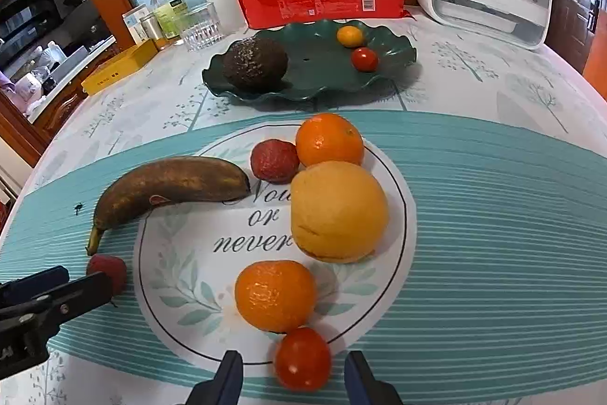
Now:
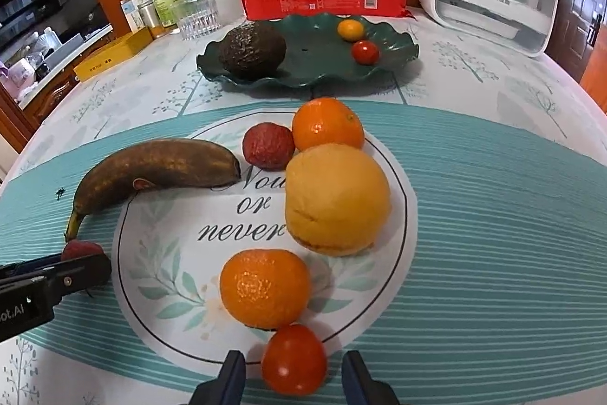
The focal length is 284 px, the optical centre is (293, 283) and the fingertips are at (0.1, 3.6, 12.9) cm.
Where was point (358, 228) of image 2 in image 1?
[357, 241]
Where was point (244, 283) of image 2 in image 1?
[255, 292]
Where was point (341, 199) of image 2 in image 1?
[340, 215]
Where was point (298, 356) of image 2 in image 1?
[306, 356]
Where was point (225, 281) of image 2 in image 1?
[239, 290]
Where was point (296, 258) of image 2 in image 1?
[302, 268]
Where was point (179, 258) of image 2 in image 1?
[196, 269]
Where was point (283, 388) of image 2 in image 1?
[293, 385]
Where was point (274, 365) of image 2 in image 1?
[284, 364]
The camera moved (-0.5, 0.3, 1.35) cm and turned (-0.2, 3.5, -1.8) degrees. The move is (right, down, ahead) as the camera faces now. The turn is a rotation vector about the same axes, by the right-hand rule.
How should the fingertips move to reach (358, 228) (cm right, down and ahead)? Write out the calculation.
Same point in image 1: (357, 241)
Lens distortion: small
Corrected for the turn = (357, 241) rotated by (0.2, -3.5, 1.8) degrees = (340, 242)
Shift in x = 340 - 358 = -18 px
Pixels from centre = 340 - 293 = 47 px
Depth = (focal length * move right - pixels from centre * move ahead) / shift = (284 * (-0.5) - 47 * 1.35) / (-18) = (-142 - 63.45) / (-18) = -205.45 / (-18) = 11.4 cm
Right of the camera = (x - centre x) * depth / focal length = (358 - 293) * 11.4 / 284 = 2.6 cm
Down from the camera = (y - centre y) * depth / focal length = (228 - 283) * 11.4 / 284 = -2.2 cm
Offset = (right, down, depth) - fingertips = (2.6, -2.2, 11.4) - (0.1, 3.6, 12.9) = (2.5, -5.8, -1.5) cm
Is that point where the fingertips would close? no
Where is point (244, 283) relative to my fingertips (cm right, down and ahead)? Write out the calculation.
Same point in image 1: (255, 292)
Lens distortion: small
Corrected for the turn = (255, 292) rotated by (0.2, -3.5, 1.8) degrees = (237, 290)
Shift in x = 237 - 244 = -7 px, too small to triangulate
Depth by eye ~ 11.3 cm
Right of the camera = (x - centre x) * depth / focal length = (244 - 293) * 11.3 / 284 = -1.9 cm
Down from the camera = (y - centre y) * depth / focal length = (283 - 283) * 11.3 / 284 = 0.0 cm
Offset = (right, down, depth) - fingertips = (-1.9, 0.0, 11.3) - (0.1, 3.6, 12.9) = (-2.0, -3.6, -1.6) cm
Is that point where the fingertips would close? no
